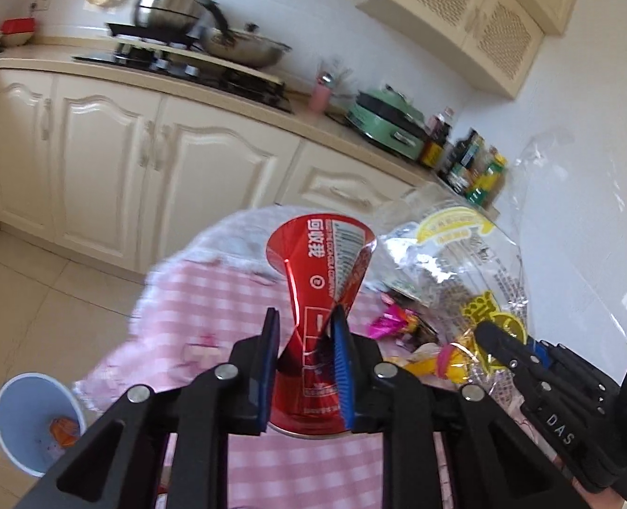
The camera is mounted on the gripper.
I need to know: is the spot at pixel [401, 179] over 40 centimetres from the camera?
yes
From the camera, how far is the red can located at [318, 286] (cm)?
12.1 centimetres
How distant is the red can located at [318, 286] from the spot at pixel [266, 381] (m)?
0.051 metres
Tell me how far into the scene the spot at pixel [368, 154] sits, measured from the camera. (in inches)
31.2 inches
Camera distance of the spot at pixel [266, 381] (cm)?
7.9 centimetres
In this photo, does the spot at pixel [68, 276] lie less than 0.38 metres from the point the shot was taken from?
no
